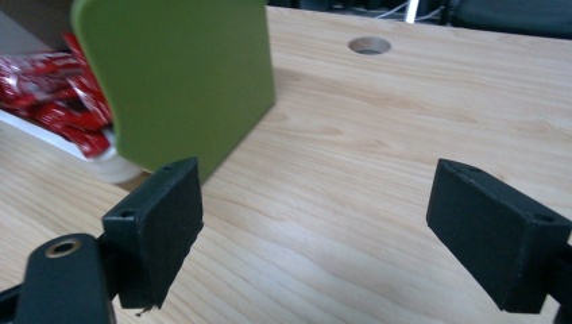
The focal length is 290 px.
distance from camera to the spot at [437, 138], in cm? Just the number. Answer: 22.8
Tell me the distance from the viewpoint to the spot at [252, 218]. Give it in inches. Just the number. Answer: 7.4
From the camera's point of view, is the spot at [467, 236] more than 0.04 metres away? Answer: Yes.
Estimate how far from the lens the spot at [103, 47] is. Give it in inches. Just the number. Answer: 4.7
